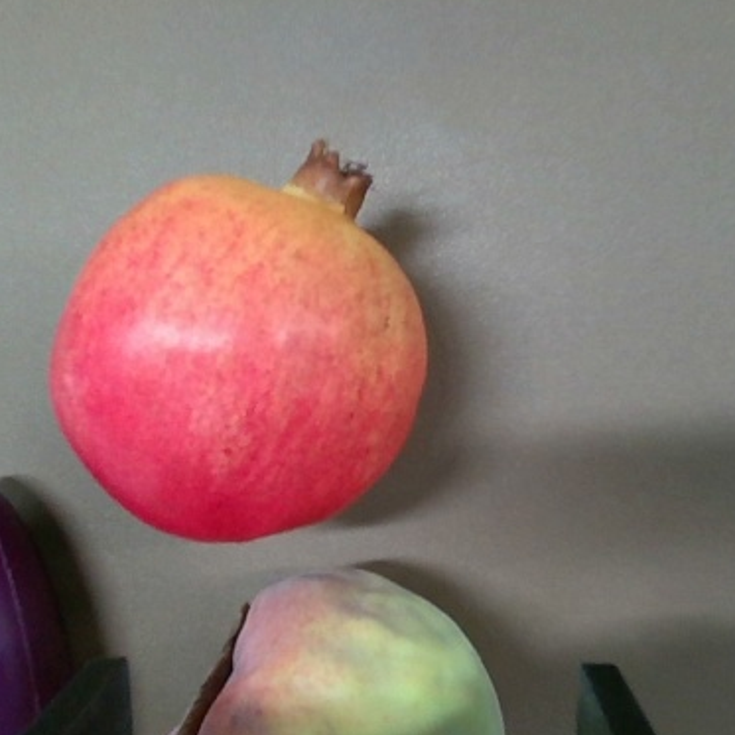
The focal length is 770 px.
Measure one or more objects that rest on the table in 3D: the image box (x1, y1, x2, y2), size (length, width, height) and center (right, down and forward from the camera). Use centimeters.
1. red pomegranate: [49, 142, 428, 542]; [7.1, 6.8, 7.0]; [-2.0, -0.1, 17.1] cm

